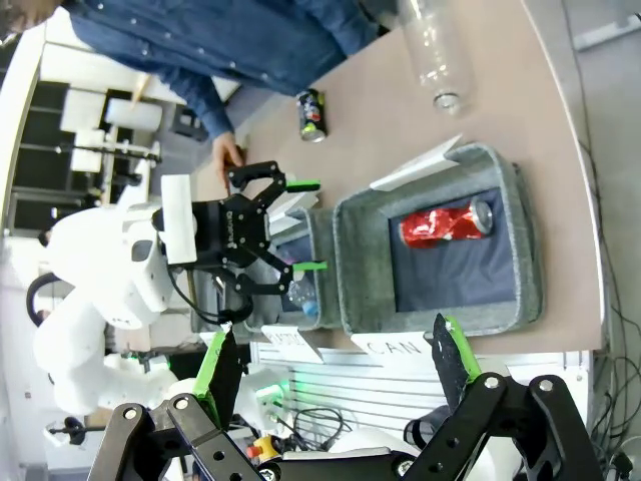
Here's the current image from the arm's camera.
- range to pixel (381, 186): 52 cm
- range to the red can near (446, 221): 48 cm
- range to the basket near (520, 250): 37 cm
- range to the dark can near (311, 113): 74 cm
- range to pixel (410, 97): 59 cm
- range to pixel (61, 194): 486 cm
